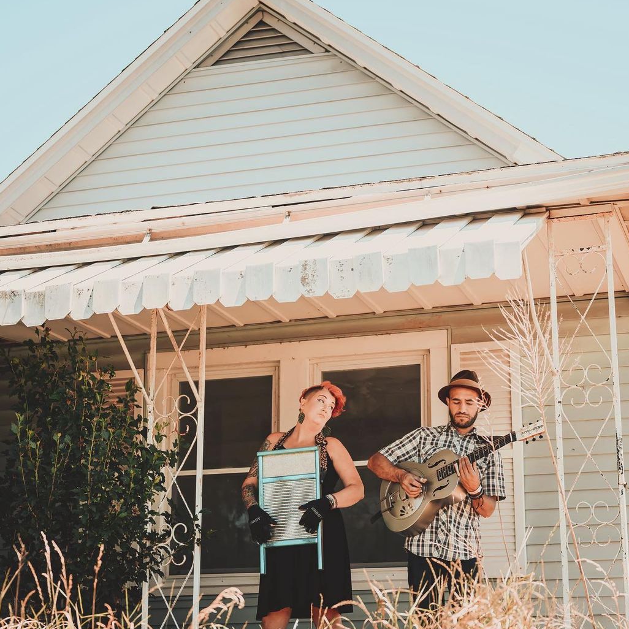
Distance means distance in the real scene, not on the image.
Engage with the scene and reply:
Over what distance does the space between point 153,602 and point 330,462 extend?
7.94 ft

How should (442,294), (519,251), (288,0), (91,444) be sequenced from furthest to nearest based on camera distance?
(288,0), (442,294), (91,444), (519,251)

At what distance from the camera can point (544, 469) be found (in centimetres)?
740

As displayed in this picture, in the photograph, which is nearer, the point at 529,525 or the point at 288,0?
the point at 529,525

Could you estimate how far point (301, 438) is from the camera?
21.6ft

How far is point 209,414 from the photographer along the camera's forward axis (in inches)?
356

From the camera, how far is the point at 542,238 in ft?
20.9

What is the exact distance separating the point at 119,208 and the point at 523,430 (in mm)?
5971

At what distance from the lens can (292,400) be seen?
8097 mm

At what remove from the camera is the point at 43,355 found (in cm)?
730

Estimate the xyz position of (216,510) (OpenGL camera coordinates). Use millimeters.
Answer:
(-857, -1722, -8809)

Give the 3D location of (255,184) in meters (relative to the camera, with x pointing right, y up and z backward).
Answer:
(-0.58, 1.29, -10.07)

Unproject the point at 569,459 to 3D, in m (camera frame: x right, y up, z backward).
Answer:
(1.86, -1.06, -7.35)

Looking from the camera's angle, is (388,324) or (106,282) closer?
(106,282)

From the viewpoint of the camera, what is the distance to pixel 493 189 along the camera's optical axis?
625 centimetres

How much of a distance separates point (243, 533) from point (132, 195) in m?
3.81

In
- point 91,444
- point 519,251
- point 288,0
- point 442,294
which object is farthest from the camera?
point 288,0

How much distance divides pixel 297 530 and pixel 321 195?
2525 millimetres

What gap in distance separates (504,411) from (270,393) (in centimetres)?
207

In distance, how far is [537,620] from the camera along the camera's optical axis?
163 inches

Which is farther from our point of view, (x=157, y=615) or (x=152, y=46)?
(x=152, y=46)

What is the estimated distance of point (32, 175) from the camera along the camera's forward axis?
10598 mm

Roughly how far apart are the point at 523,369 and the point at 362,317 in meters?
1.36
